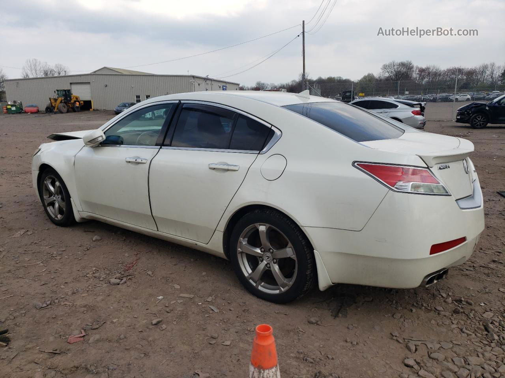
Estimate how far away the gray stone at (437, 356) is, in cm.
235.0
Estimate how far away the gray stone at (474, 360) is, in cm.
230.7
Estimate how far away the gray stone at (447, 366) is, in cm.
226.9
